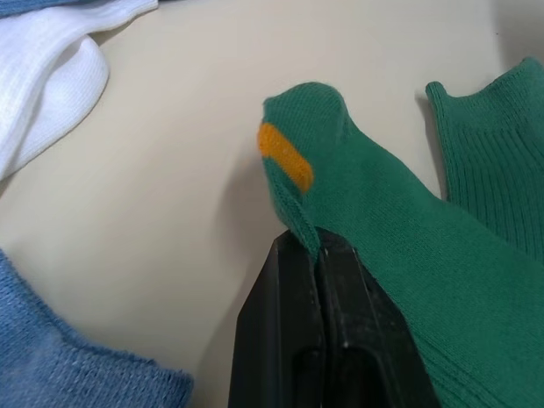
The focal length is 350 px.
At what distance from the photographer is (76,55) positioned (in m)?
0.13

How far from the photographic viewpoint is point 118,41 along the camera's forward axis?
152 mm

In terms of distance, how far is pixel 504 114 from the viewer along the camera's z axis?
14.9 cm

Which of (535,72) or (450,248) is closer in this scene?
(450,248)

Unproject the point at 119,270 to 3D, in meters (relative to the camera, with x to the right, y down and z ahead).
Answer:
(-0.042, 0.018, 0.096)

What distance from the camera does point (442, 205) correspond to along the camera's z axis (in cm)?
11.6

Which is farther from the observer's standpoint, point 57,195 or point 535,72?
point 535,72

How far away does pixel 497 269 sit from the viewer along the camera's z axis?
10.3 cm

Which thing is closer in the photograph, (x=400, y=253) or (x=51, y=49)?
(x=400, y=253)

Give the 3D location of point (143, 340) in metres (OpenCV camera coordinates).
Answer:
(-0.032, 0.034, 0.085)

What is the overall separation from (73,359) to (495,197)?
137 millimetres

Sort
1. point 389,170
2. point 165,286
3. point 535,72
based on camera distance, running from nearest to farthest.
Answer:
point 165,286 → point 389,170 → point 535,72

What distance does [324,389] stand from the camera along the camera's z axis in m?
0.06

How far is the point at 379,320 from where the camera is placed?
62mm

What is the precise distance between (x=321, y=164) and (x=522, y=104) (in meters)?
0.11

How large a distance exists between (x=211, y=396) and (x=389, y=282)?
0.180ft

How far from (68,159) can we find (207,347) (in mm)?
78

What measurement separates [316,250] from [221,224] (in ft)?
0.12

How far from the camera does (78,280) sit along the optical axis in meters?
0.09

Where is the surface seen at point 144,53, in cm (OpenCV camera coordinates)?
(-5.6, -6.6, 15.0)

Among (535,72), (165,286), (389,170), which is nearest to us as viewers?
(165,286)

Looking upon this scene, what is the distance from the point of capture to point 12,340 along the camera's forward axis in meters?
0.07

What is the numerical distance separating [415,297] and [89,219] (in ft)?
0.32
